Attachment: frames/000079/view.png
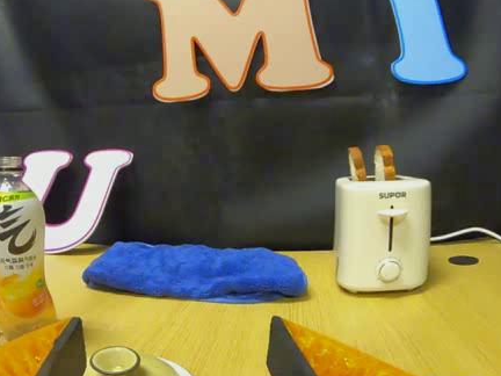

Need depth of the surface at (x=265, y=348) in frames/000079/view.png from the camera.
around 35.1 centimetres
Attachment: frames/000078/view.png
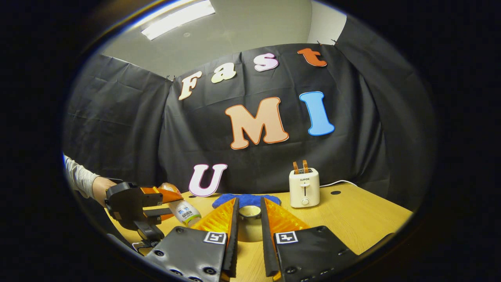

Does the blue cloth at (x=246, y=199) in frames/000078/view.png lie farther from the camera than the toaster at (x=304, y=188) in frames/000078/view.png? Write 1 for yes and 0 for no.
1
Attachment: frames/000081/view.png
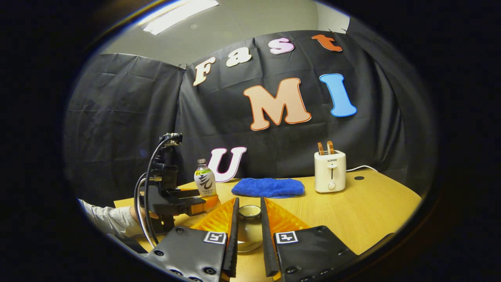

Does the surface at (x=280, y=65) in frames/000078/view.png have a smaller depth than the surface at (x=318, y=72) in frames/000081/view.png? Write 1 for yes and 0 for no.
0
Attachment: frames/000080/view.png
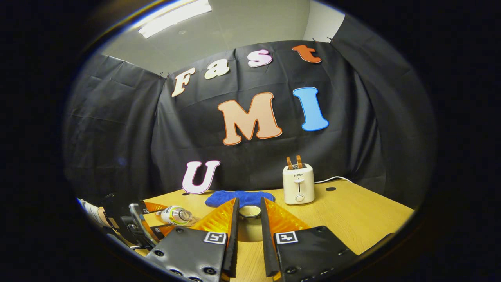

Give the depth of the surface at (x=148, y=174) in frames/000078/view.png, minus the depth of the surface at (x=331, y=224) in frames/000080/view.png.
56.7 centimetres
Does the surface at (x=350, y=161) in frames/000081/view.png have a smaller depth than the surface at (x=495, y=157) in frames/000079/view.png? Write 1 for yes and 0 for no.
1
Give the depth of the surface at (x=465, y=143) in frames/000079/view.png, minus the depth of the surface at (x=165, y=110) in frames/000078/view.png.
-43.6 centimetres
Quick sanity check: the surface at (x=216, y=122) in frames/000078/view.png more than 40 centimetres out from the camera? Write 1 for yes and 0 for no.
1
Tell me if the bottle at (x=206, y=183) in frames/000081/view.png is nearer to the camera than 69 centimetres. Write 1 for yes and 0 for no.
1
